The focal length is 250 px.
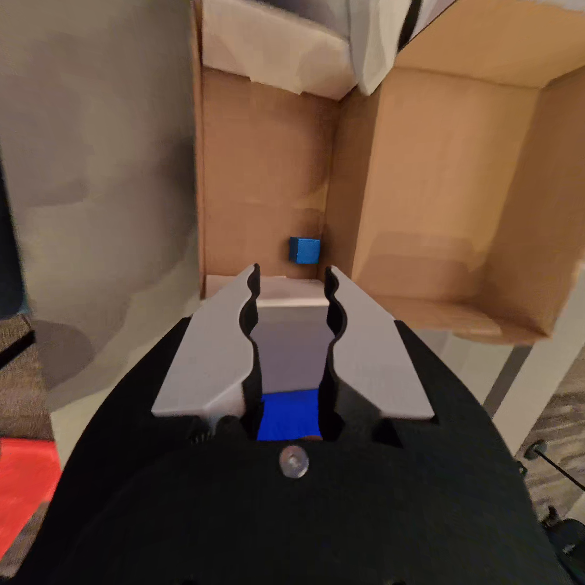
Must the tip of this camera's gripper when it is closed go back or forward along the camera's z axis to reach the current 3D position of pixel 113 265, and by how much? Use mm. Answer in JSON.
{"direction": "forward", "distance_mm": 35}

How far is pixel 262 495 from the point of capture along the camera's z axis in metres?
0.04

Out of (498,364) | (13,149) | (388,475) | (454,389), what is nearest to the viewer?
(388,475)

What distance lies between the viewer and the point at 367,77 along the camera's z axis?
0.459ft

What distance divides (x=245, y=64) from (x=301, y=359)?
24.9 cm

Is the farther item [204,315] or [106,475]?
[204,315]

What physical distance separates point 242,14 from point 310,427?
0.29m

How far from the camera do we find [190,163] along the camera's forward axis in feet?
0.59

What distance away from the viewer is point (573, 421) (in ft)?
7.73

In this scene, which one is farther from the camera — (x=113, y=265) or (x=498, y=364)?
(x=498, y=364)

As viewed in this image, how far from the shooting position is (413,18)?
0.413ft

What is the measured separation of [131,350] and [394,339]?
22.0 centimetres

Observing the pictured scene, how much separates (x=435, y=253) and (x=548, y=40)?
11.3cm

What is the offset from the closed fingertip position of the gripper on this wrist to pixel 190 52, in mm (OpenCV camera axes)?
(-66, -140, 6)

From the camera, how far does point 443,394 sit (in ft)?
0.22

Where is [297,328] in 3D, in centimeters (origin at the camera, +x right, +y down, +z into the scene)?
(0.6, 3.8, 25.5)

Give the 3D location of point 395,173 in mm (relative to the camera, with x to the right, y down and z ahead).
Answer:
(68, -78, 162)

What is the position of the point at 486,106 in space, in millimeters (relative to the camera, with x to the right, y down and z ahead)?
(120, -116, 153)

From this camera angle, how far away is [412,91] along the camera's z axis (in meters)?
0.15

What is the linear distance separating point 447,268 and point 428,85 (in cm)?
11.8

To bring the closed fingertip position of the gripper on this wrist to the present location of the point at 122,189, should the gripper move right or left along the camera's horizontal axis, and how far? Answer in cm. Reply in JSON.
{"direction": "left", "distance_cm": 12.0}

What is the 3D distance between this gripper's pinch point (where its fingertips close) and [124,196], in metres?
0.13

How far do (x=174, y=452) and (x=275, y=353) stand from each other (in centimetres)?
20.5

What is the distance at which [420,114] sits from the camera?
15.2 centimetres

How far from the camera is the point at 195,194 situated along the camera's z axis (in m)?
0.19

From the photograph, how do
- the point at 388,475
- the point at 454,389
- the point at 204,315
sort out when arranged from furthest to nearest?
the point at 204,315 → the point at 454,389 → the point at 388,475

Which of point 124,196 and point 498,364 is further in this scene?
point 498,364
